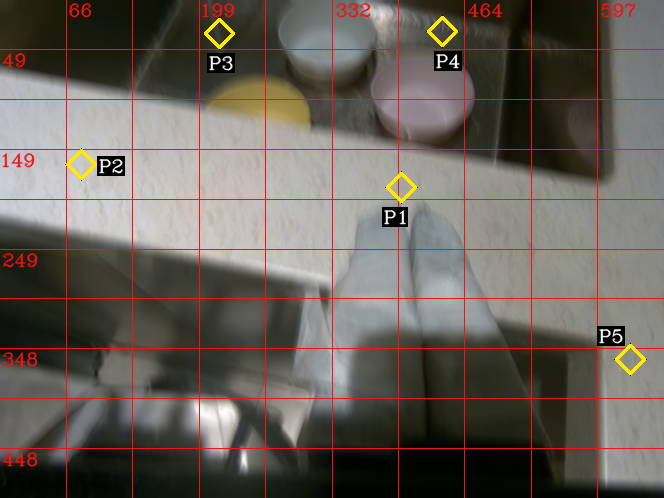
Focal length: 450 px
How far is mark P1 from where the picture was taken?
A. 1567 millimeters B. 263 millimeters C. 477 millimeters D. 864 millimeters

B. 263 millimeters

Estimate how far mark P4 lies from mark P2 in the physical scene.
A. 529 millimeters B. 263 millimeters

A. 529 millimeters

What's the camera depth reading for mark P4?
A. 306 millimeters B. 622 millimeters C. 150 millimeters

B. 622 millimeters

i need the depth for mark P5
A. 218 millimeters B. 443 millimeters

A. 218 millimeters

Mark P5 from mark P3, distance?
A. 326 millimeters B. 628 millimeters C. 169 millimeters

B. 628 millimeters

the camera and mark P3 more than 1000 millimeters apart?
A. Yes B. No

B. No

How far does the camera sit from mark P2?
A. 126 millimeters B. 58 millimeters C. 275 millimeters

C. 275 millimeters

